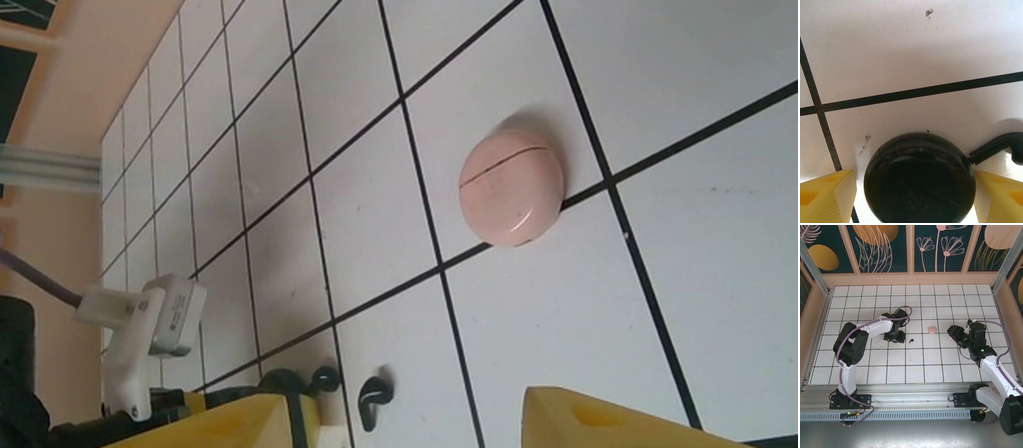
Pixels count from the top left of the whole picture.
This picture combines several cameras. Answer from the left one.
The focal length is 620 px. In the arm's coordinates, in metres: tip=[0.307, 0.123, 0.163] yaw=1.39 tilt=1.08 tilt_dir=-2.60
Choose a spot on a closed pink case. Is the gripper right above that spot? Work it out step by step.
Closed pink case: at (512, 187)
Going straight down, the gripper lands at: (794, 385)
Offset right in the image: about -0.083 m
Offset up in the image: about 0.077 m
Image right, in the arm's axes = (cos(yaw), sin(yaw)) = (cos(1.39), sin(1.39)) = (0.180, 0.984)
Image up, in the arm's axes = (-sin(yaw), cos(yaw)) = (-0.984, 0.180)
Move = offset right * image right + offset up * image up = -0.083 * (0.180, 0.984) + 0.077 * (-0.984, 0.180) = (-0.091, -0.068) m
Target = tip + move = (0.307, 0.123) + (-0.091, -0.068) = (0.216, 0.055) m
Length of the move = sqrt((-0.091)^2 + (-0.068)^2) = 0.114 m
Lined up (within 0.02 m)? 0.114 >= 0.02, so no
